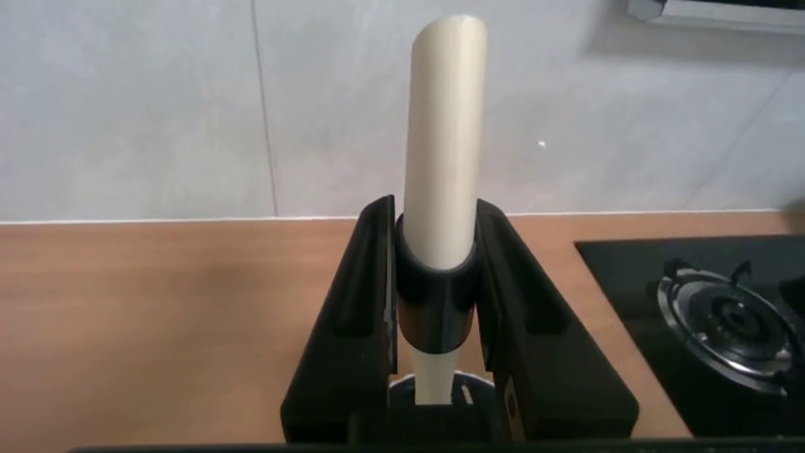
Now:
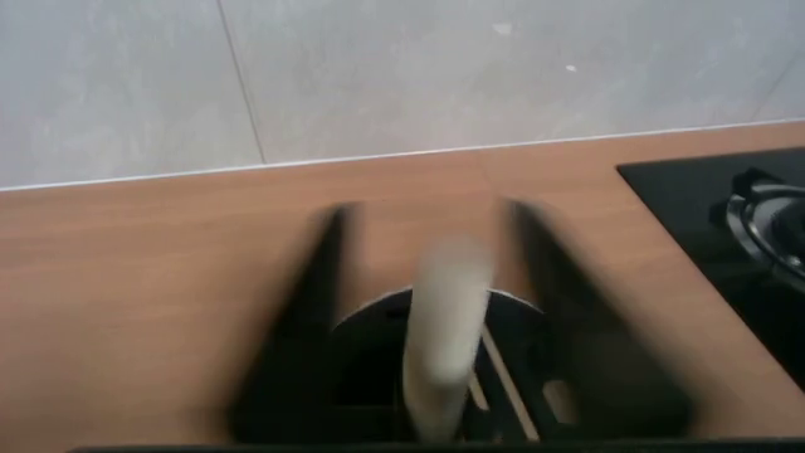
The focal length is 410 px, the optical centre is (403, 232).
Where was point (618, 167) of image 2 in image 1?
[576, 244]
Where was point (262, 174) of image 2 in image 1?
[274, 226]
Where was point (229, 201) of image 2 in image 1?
[246, 251]
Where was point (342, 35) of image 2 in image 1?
[360, 123]
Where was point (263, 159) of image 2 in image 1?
[276, 212]
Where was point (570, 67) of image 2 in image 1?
[542, 158]
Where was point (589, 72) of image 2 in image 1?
[557, 163]
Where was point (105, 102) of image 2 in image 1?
[145, 158]
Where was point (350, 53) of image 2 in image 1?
[364, 137]
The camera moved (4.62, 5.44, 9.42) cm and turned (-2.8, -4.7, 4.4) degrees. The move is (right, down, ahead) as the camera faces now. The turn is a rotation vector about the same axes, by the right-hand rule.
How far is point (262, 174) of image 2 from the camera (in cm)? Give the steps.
In image 1: (274, 226)
Lens distortion: small
Corrected for the turn = (274, 226) rotated by (2.8, 4.7, -4.4) degrees = (309, 215)
Disparity in x = 309 - 262 = 47 px
Pixels from centre = 309 - 403 = -94 px
Depth = (focal length · move right - pixels from centre · move ahead) / disparity = (410 · 4.62 - (-94) · 9.42) / 47 = (1894.2 - (-885.48)) / 47 = 2779.68 / 47 = 59.1 cm
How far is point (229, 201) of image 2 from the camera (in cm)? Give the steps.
In image 1: (246, 251)
Lens distortion: small
Corrected for the turn = (246, 251) rotated by (2.8, 4.7, -4.4) degrees = (285, 241)
Disparity in x = 285 - 229 = 56 px
Pixels from centre = 285 - 403 = -118 px
Depth = (focal length · move right - pixels from centre · move ahead) / disparity = (410 · 4.62 - (-118) · 9.42) / 56 = (1894.2 - (-1111.56)) / 56 = 3005.76 / 56 = 53.7 cm
